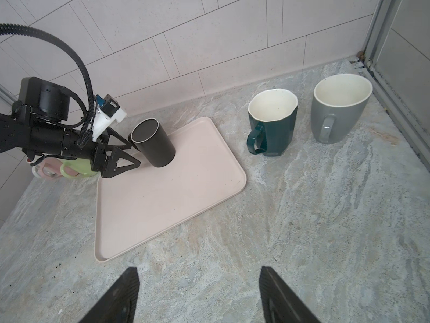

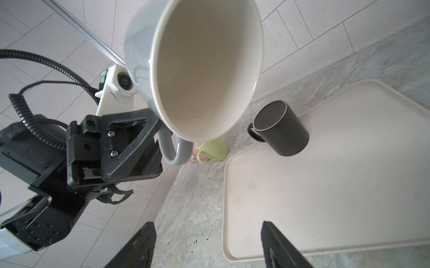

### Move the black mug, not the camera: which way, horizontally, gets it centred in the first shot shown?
right

